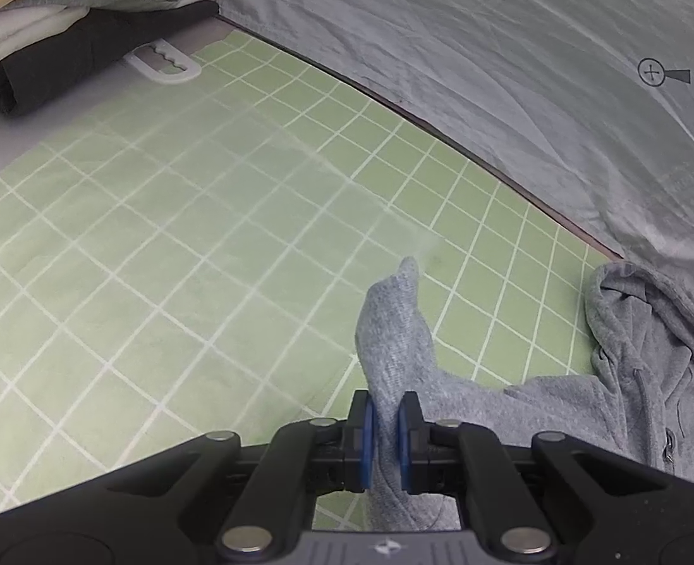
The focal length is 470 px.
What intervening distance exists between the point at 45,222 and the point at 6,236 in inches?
1.20

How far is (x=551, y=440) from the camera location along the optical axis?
9.0cm

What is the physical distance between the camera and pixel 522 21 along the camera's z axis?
376mm

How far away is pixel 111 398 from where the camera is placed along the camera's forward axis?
22.8 centimetres

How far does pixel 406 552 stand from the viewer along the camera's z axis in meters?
0.057

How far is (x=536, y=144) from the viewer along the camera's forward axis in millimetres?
441

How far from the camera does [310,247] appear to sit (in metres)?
0.330

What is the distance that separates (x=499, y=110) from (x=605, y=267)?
18.9 centimetres

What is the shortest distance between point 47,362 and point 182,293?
95 mm

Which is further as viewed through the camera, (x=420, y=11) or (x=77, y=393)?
(x=420, y=11)

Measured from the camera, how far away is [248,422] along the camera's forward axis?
0.247m

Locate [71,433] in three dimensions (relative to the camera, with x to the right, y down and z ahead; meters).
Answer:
(-0.147, 0.078, 0.209)

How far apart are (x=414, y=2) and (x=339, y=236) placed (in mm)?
267

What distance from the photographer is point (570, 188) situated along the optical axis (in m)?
0.443

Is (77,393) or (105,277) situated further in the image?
(105,277)

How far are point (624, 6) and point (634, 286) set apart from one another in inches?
10.75

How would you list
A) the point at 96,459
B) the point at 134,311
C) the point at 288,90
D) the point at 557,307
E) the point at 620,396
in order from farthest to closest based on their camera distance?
the point at 288,90, the point at 557,307, the point at 620,396, the point at 134,311, the point at 96,459

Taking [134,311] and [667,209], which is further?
[667,209]

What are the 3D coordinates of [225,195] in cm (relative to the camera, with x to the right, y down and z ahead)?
(-8.9, -6.3, 33.3)

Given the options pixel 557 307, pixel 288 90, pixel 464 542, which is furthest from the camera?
pixel 288 90

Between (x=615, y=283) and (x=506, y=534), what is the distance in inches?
16.80

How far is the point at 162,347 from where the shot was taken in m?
0.255

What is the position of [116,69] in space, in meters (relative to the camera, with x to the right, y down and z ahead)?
(-0.221, -0.199, 0.375)
